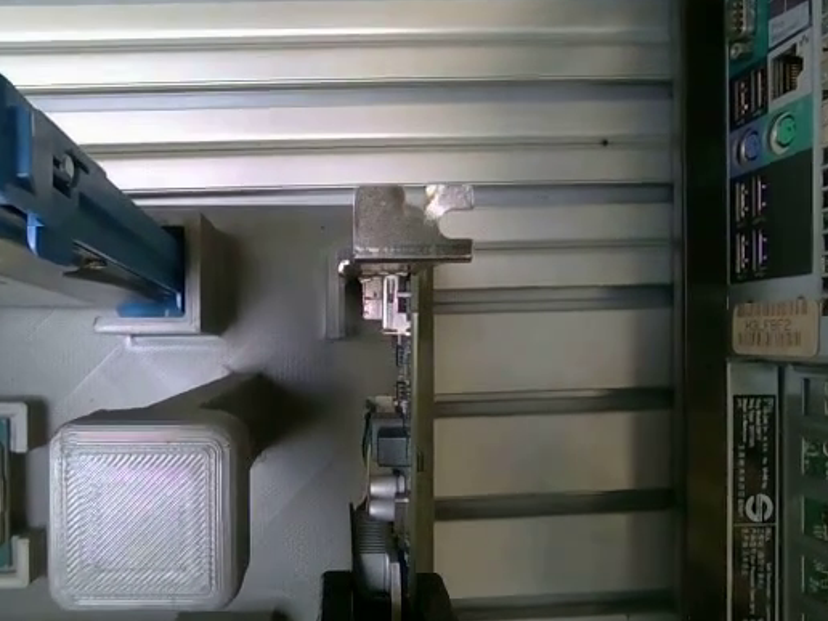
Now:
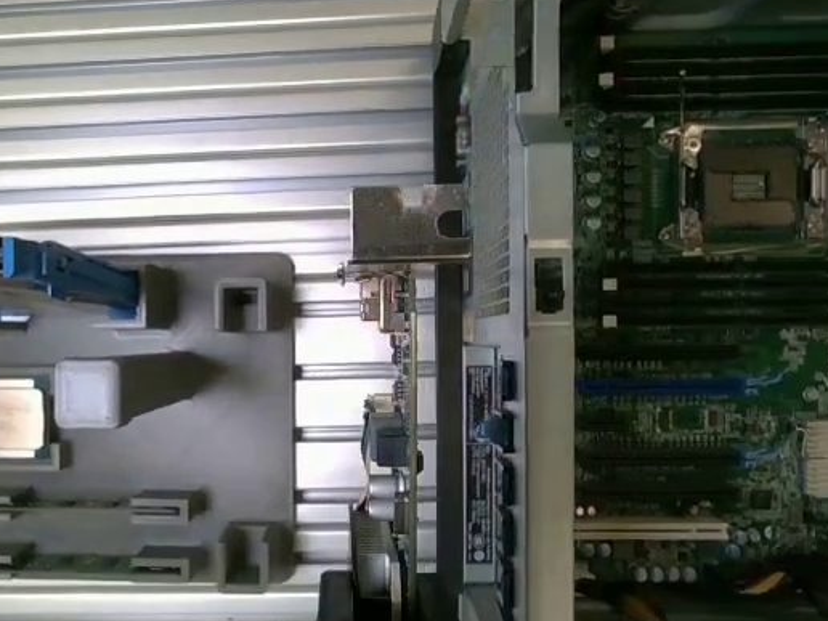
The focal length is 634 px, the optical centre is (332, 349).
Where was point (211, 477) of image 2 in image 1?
[290, 584]
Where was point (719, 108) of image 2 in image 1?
out of view
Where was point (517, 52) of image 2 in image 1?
out of view
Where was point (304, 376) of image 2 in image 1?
[449, 414]
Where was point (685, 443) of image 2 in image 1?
out of view
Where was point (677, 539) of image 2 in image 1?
out of view
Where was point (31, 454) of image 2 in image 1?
out of view
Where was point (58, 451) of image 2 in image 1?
[27, 552]
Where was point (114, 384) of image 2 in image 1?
[226, 497]
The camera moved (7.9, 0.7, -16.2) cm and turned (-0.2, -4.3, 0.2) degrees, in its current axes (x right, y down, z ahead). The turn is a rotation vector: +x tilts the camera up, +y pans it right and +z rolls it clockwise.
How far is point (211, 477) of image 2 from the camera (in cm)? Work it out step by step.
Match in image 1: (290, 584)
Lens distortion: small
Corrected for the turn = (290, 584) rotated by (0.2, 4.3, -0.2) degrees = (338, 581)
Disparity in x = 338 − 211 = 127 px
Pixels from centre = 338 − 332 = 6 px
Depth = (focal length × move right − pixels from centre × move ahead) ÷ disparity = (634 × 7.9 − 6 × (-16.2)) ÷ 127 = (5008.6 − (-97.2)) ÷ 127 = 5105.8 ÷ 127 = 40.2 cm
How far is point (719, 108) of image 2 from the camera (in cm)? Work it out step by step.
Match in image 1: out of view, so can't triangulate
Depth by eye ≈ 36.1 cm
